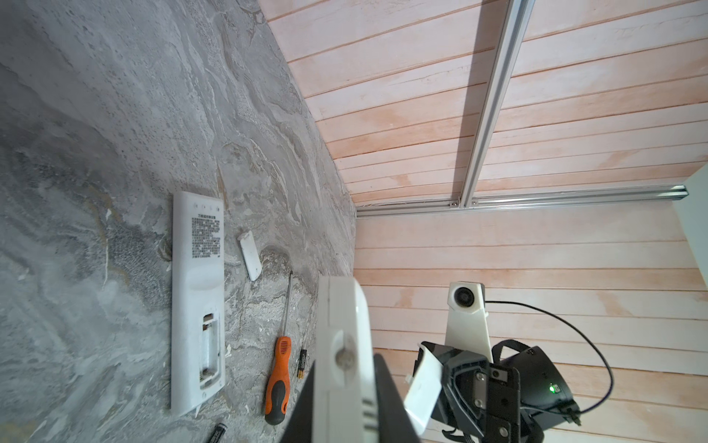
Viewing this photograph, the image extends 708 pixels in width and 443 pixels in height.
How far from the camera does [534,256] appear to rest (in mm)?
764

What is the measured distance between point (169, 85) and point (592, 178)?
1012 millimetres

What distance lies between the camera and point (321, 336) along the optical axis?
0.234ft

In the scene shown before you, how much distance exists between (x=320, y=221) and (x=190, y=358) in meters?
0.377

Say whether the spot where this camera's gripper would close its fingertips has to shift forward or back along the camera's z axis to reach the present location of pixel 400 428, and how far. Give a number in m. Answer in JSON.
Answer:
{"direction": "back", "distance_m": 0.033}

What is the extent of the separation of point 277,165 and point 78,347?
297 millimetres

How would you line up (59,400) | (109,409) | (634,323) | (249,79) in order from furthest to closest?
(634,323)
(249,79)
(109,409)
(59,400)

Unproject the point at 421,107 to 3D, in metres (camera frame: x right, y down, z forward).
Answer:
(0.170, -0.255, 0.560)

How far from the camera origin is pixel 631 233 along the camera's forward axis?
0.719 m

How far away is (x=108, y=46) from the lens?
0.183 metres

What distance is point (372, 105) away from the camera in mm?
558

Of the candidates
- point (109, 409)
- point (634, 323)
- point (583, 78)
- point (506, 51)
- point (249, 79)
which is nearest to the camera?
point (109, 409)

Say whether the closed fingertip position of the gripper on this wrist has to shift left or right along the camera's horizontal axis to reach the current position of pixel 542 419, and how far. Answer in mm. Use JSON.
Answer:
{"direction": "right", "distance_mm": 222}

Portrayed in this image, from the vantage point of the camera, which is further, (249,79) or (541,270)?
(541,270)

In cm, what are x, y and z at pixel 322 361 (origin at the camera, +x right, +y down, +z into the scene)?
(-0.6, 3.3, 6.7)

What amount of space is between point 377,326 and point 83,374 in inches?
29.05

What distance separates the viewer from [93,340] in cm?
16.7

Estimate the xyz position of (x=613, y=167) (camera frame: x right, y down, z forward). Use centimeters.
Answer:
(73.4, -15.7, 67.9)

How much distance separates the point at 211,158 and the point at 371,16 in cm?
34.9

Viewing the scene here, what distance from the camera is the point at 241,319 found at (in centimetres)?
30.6

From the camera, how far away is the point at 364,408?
6.1 cm

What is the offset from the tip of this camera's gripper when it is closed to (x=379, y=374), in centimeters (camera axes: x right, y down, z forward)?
(1.1, -0.7, -1.4)

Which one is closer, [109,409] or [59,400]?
[59,400]

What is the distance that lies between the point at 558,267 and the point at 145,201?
96.8 cm

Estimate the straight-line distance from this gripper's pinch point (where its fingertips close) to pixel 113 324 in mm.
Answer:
188

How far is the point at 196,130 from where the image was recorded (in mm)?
253

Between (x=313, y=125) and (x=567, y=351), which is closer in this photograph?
(x=313, y=125)
